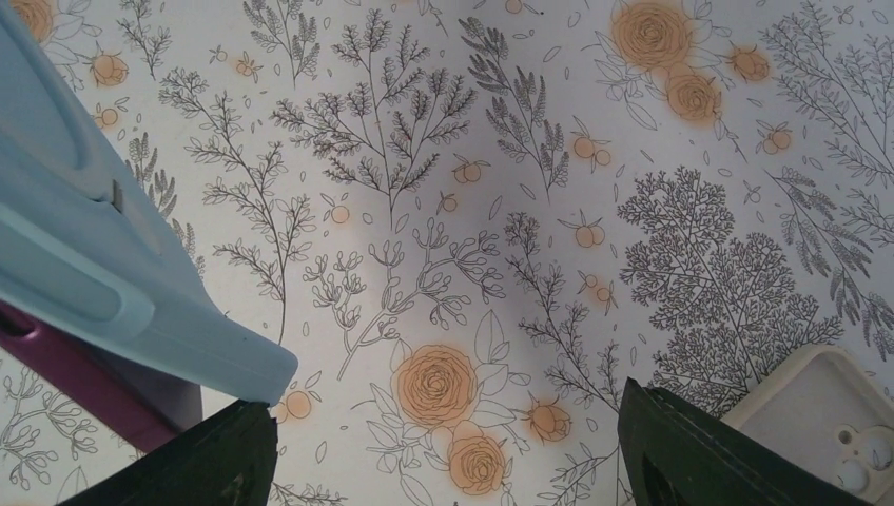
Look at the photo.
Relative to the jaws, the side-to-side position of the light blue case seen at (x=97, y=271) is 2.0 in to the left.
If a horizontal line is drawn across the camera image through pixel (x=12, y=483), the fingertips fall above it.
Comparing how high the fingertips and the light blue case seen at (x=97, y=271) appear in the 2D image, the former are lower.
